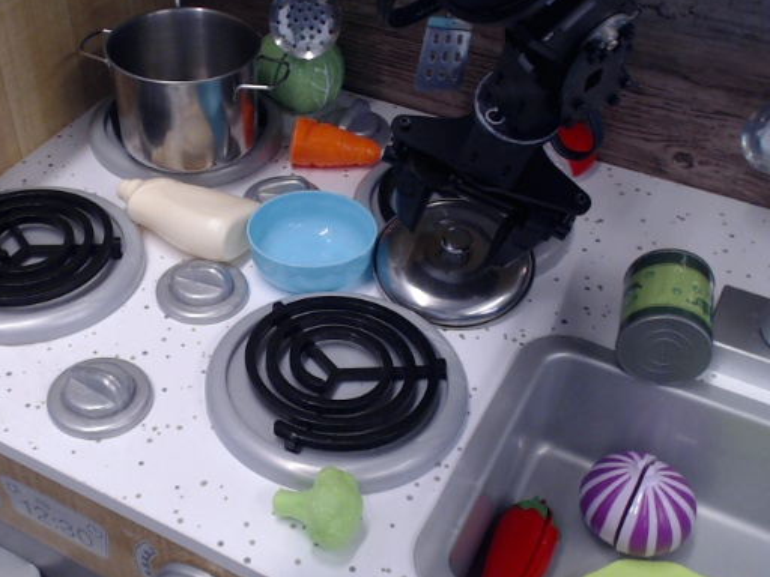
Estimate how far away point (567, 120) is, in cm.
37.3
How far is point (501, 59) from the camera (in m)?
0.371
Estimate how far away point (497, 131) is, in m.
0.386
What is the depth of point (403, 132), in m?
0.436
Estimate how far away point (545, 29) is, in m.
0.301
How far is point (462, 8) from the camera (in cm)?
26.9
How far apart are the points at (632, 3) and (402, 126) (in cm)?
13.7
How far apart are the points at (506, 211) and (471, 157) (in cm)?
4.6
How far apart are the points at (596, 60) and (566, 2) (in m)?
0.045
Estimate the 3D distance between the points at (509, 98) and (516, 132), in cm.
1.5
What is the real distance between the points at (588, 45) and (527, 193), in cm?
11.2
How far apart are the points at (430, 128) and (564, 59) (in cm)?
11.4
